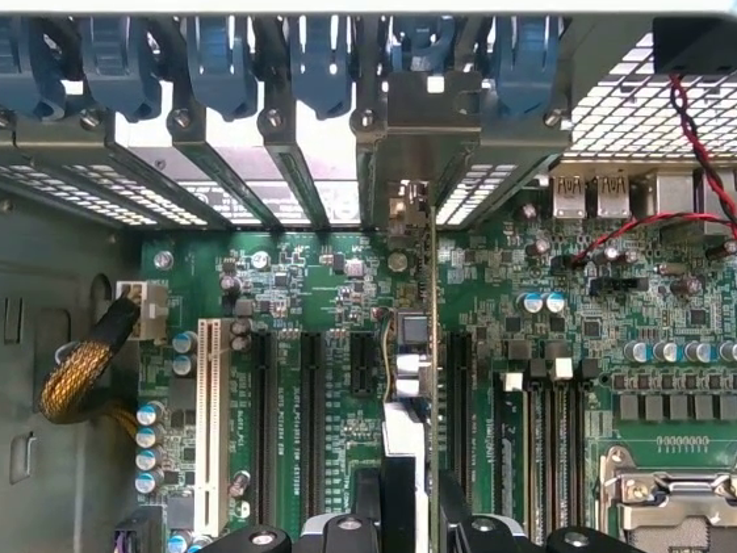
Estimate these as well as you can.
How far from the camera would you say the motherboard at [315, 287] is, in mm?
221 mm
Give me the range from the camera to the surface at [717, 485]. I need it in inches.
8.3 in
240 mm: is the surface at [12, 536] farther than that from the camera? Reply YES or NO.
NO
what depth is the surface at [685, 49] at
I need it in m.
0.088 m
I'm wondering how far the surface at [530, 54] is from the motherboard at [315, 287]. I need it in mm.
142 mm
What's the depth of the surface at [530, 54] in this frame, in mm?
98 mm
